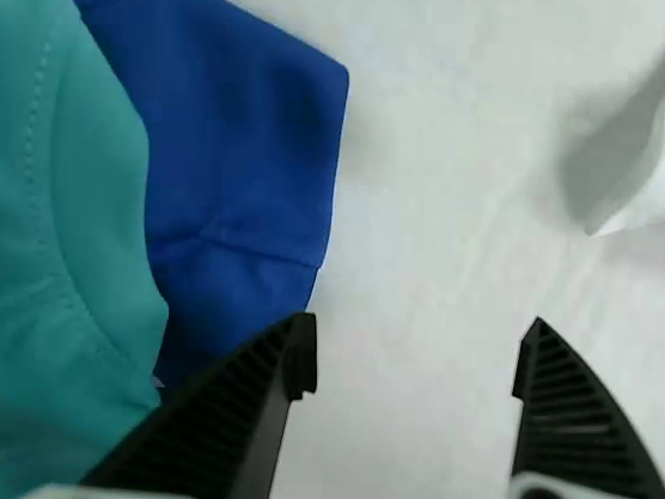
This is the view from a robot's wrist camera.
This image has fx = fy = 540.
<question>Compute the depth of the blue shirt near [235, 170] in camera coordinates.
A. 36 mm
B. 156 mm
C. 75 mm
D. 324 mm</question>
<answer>B</answer>
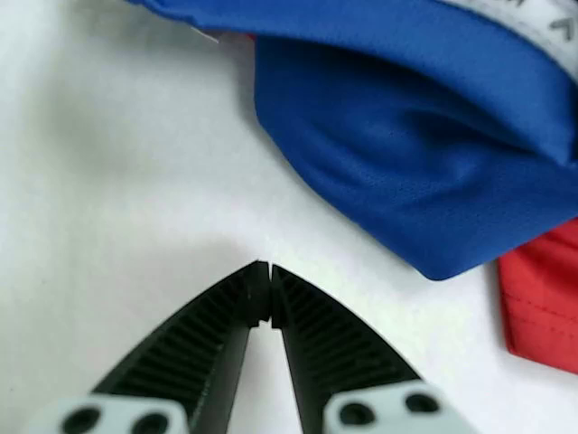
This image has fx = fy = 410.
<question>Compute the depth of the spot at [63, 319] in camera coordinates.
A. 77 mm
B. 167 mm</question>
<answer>B</answer>
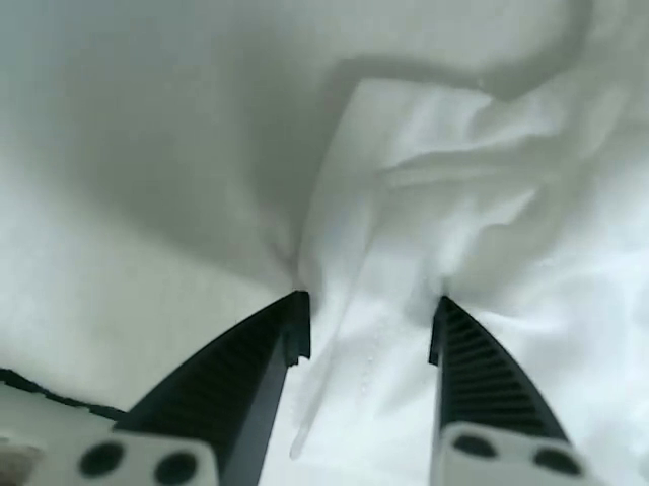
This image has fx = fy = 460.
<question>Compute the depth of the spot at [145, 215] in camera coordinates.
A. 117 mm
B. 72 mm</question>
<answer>A</answer>
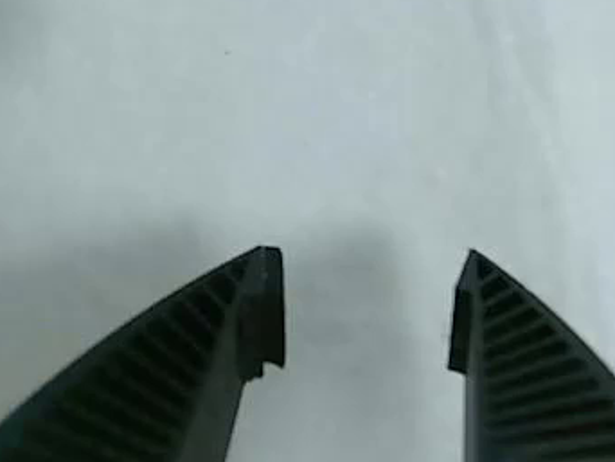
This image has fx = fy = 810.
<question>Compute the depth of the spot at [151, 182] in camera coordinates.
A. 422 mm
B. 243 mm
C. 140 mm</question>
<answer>C</answer>
